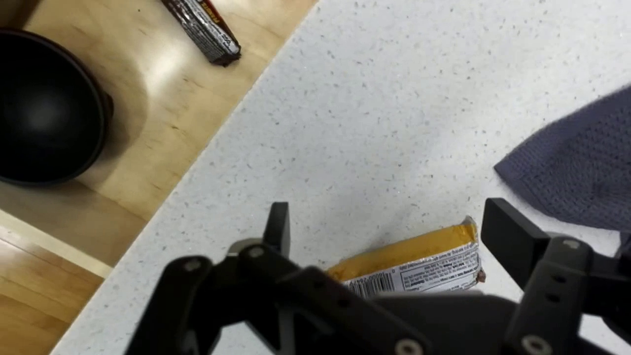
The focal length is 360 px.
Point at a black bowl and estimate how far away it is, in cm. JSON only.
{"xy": [55, 102], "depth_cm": 32.4}
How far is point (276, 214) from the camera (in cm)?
14.6
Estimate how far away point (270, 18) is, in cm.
33.9
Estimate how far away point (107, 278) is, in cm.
23.5
